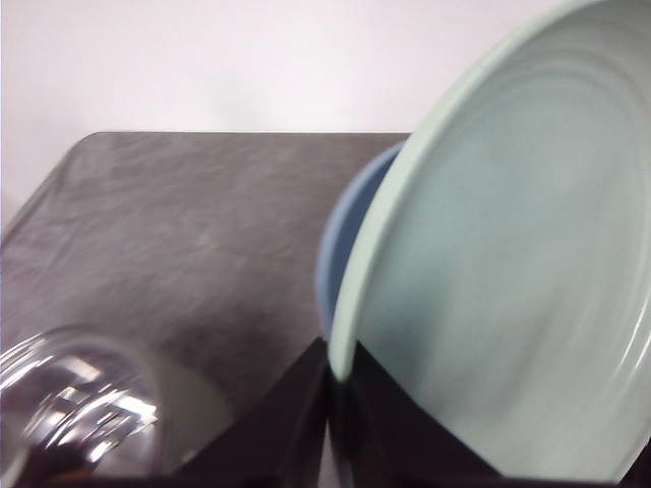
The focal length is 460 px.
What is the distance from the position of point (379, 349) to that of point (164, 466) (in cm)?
24.9

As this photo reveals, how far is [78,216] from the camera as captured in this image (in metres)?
0.759

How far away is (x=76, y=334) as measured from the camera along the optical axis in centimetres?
38.6

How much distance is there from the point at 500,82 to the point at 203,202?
0.600 metres

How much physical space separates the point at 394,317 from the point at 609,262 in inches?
3.84

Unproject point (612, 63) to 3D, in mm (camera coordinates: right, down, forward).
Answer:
(82, -53, 135)

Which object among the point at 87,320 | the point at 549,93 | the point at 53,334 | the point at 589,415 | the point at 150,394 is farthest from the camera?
the point at 87,320

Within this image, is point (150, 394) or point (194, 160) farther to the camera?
point (194, 160)

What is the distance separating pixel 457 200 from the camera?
130 millimetres

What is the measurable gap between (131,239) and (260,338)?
299 mm

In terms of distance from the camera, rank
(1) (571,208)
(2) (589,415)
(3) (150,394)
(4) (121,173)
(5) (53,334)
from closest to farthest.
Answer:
(1) (571,208), (2) (589,415), (3) (150,394), (5) (53,334), (4) (121,173)

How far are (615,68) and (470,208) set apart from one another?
6.0 centimetres

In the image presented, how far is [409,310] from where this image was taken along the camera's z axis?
0.442 feet

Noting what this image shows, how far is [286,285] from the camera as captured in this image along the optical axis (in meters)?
0.534

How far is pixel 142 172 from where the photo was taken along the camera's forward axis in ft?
2.535

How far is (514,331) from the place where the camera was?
163 millimetres

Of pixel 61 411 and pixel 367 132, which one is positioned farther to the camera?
pixel 367 132

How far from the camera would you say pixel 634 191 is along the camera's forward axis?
0.166 m

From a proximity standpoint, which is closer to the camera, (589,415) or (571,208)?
(571,208)

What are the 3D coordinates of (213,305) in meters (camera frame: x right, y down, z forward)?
(-0.146, 0.075, 0.553)

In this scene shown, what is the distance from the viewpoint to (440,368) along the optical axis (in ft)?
0.495

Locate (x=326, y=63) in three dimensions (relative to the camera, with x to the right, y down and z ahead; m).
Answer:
(-0.011, -0.223, 0.574)

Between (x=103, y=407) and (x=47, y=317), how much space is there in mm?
292
